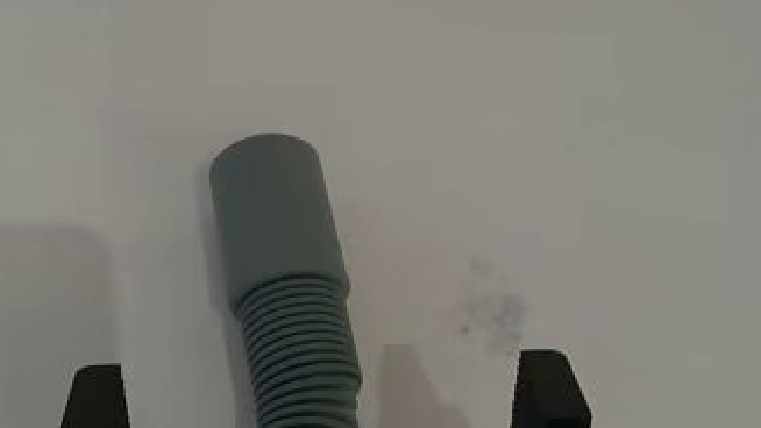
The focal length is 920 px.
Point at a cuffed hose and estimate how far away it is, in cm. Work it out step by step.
Pixel: (308, 410)
Edges: (245, 359), (356, 354)
Apparent size = sqrt((356 - 245)**2 + (359 - 354)**2) = 111 px
Real size ~ 2.3 cm
Depth = focal length * real size / apparent size = 920 * 2.3 / 111 = 19.1 cm
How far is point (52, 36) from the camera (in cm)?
23.5
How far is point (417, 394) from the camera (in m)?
0.21
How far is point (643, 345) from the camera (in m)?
0.23
